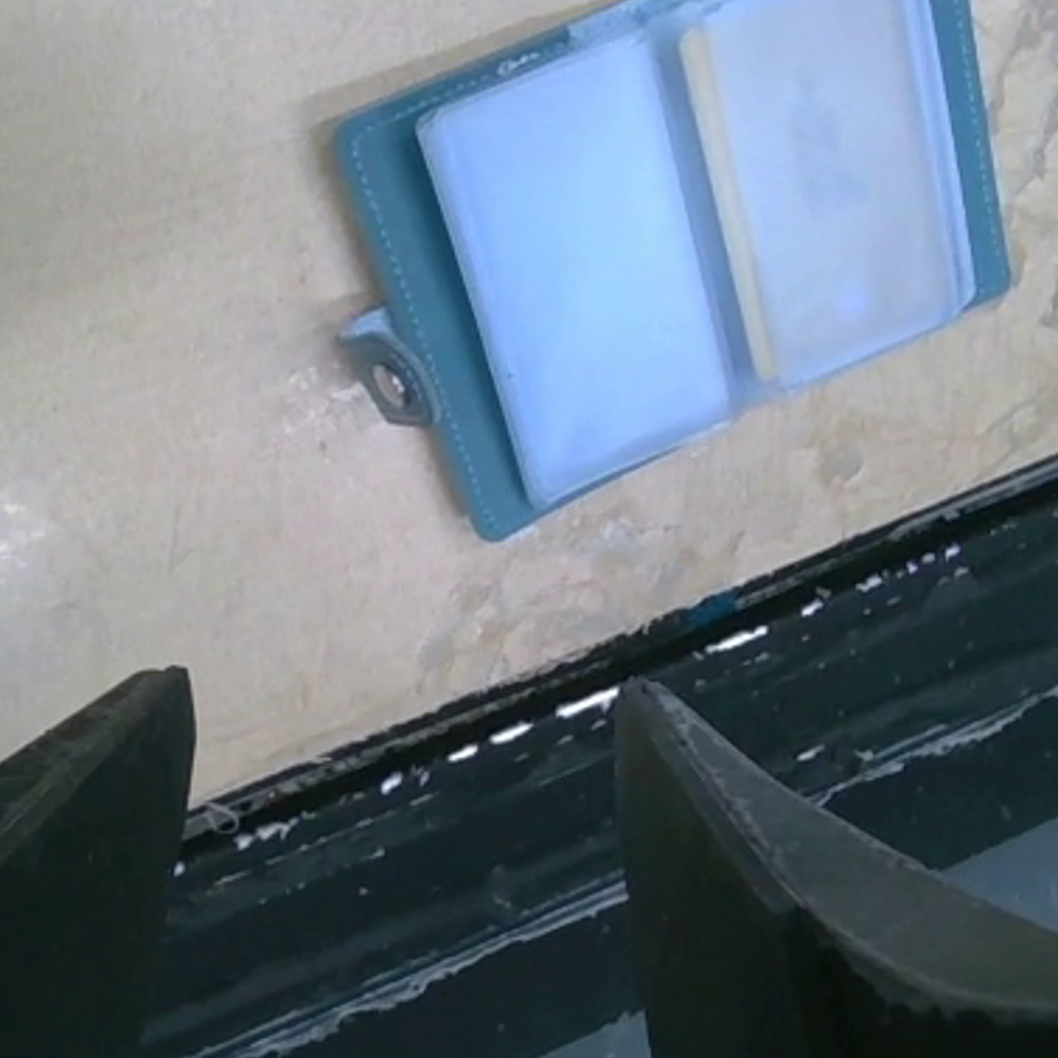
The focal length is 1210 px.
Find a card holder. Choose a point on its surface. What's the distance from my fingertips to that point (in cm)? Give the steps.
Where the fingertips would meet: pixel (399, 700), depth ≈ 14.8 cm
Card holder: pixel (680, 203), depth ≈ 27.0 cm
Ahead = object depth − fingertip depth = 27.0 − 14.8 = 12.2 cm
Right of the fingertips ≈ 5.6 cm
Down from the fingertips ≈ -9.1 cm
Distance = √(ahead² + right² + down²) = √(12.2² + 5.6² + (-9.1)²) = 16.2 cm
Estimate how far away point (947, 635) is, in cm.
35.7
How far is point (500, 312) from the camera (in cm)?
26.6
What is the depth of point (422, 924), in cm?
33.5
